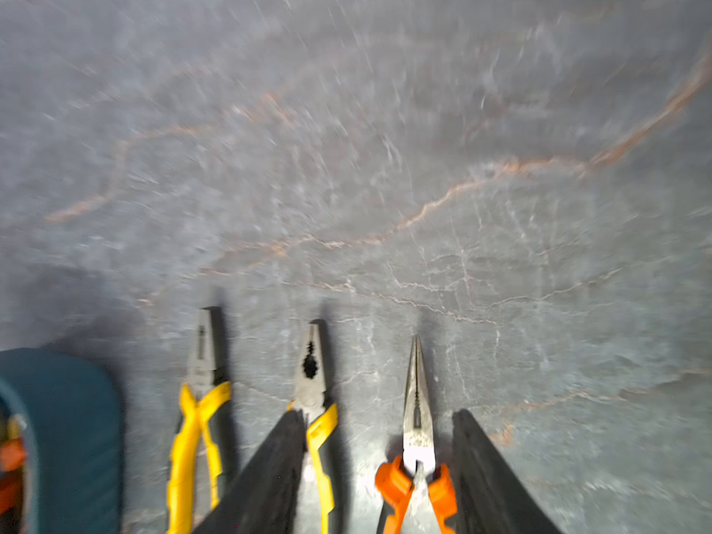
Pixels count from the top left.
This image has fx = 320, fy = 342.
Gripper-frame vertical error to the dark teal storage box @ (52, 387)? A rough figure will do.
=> 0.10 metres down
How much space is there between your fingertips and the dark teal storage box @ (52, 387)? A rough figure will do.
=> roughly 0.27 metres
